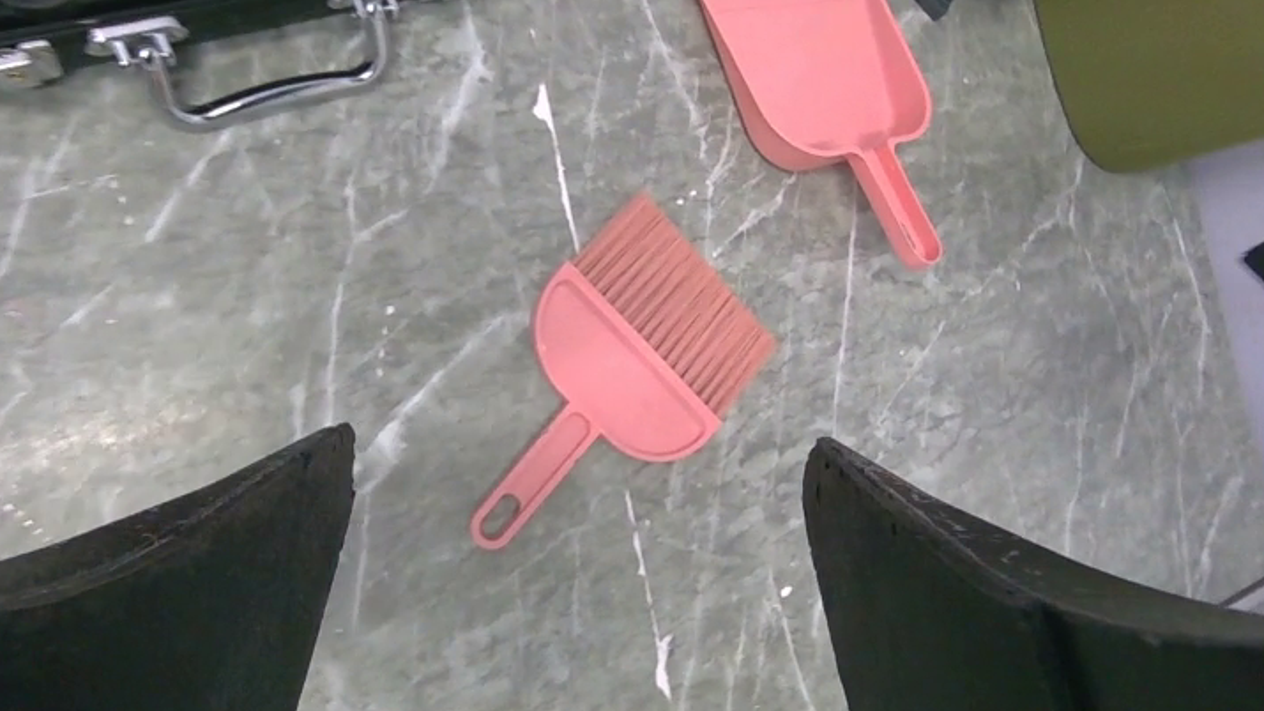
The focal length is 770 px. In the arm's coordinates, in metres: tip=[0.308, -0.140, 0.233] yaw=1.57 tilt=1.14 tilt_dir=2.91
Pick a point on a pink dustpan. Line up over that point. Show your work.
Pink dustpan: at (817, 61)
Spot straight below the gripper: (384, 480)
Error right in the picture ≈ 0.249 m
Error up in the picture ≈ 0.271 m
Picture right, in the arm's axes = (cos(yaw), sin(yaw)) = (cos(1.57), sin(1.57)) = (0.001, 1.000)
Picture up, in the arm's axes = (-sin(yaw), cos(yaw)) = (-1.000, 0.001)
Move = error right × picture right + error up × picture up = 0.249 × (0.001, 1.000) + 0.271 × (-1.000, 0.001) = (-0.271, 0.249) m
Goal = tip + move = (0.308, -0.140) + (-0.271, 0.249) = (0.037, 0.109) m
Distance to move = √((-0.271)² + 0.249²) = 0.368 m
Lined up before moving (within 0.02 m)? 0.368 ≥ 0.02, so no
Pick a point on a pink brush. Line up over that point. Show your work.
Pink brush: at (651, 340)
Spot straight below the gripper: (384, 480)
Error right in the picture ≈ 0.131 m
Error up in the picture ≈ 0.077 m
Picture right, in the arm's axes = (cos(yaw), sin(yaw)) = (cos(1.57), sin(1.57)) = (0.001, 1.000)
Picture up, in the arm's axes = (-sin(yaw), cos(yaw)) = (-1.000, 0.001)
Move = error right × picture right + error up × picture up = 0.131 × (0.001, 1.000) + 0.077 × (-1.000, 0.001) = (-0.077, 0.131) m
Goal = tip + move = (0.308, -0.140) + (-0.077, 0.131) = (0.231, -0.009) m
Distance to move = √((-0.077)² + 0.131²) = 0.152 m
Lined up before moving (within 0.02 m)? 0.152 ≥ 0.02, so no
